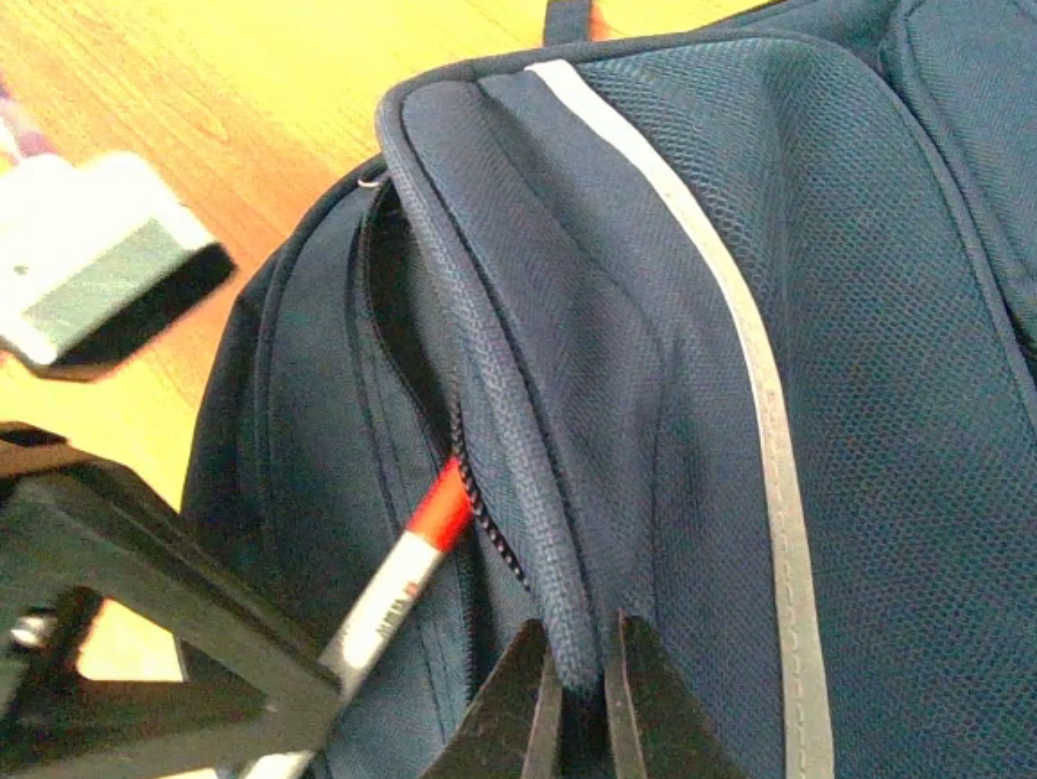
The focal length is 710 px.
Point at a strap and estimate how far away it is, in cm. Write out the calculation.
Position in the image: (567, 13)
Opposite edges: (544, 20), (589, 20)
Apparent size = 589 - 544 = 45 px
Physical size ~ 2.5 cm
Distance = focal length * physical size / apparent size = 710 * 2.5 / 45 = 39.4 cm
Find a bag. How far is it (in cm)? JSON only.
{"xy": [759, 304], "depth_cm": 15.3}
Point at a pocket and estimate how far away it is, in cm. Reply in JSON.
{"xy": [1018, 74], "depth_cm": 20.1}
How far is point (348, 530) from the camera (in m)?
0.186
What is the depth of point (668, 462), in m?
0.131
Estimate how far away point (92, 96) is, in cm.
43.9
